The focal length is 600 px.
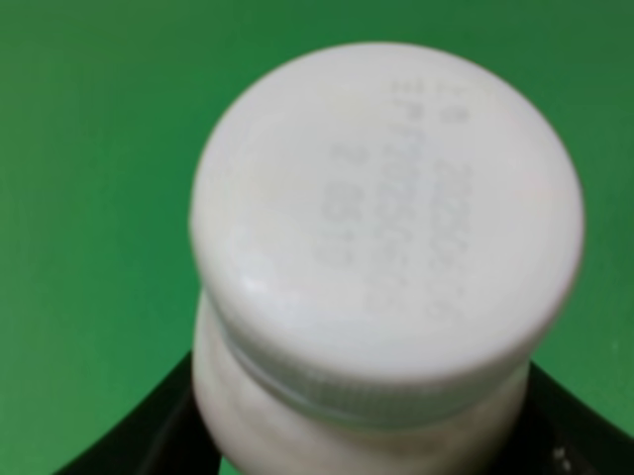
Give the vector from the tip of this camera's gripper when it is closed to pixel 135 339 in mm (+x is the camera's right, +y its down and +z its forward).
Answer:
(-65, 2, 75)

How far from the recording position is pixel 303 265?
0.200 ft

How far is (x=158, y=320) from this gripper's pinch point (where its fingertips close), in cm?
9.7

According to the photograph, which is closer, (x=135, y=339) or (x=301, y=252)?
(x=301, y=252)

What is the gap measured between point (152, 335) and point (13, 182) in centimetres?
8.9

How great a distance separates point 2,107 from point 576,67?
23.4 centimetres

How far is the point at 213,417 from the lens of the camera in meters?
0.087

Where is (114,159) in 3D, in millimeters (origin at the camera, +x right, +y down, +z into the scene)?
(-81, -32, 236)

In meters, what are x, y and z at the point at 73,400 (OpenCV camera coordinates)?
(-0.078, 0.050, 0.190)

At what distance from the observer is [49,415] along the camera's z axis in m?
0.188

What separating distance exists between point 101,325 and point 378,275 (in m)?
0.164

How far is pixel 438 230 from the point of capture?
2.49 inches

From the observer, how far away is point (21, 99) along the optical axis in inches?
9.96

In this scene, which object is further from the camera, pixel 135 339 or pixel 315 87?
pixel 135 339

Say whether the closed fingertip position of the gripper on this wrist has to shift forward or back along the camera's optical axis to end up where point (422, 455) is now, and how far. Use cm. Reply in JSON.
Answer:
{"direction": "back", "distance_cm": 4.4}

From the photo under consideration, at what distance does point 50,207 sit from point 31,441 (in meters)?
0.086

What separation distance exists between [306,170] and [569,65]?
210mm

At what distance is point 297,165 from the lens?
0.219ft

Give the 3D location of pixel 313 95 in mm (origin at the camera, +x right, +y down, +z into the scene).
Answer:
(-1, -17, 72)

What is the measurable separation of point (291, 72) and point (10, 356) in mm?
169

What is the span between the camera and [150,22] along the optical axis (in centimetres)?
27.1

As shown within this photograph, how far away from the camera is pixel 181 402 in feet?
0.291

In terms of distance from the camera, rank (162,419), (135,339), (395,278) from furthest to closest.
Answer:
(135,339), (162,419), (395,278)

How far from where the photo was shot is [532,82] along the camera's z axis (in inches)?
9.38

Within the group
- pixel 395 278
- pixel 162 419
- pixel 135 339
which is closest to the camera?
pixel 395 278

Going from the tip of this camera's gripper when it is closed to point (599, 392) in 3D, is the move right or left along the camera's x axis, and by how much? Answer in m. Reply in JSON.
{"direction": "right", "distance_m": 0.080}

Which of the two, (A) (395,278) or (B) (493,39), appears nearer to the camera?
(A) (395,278)
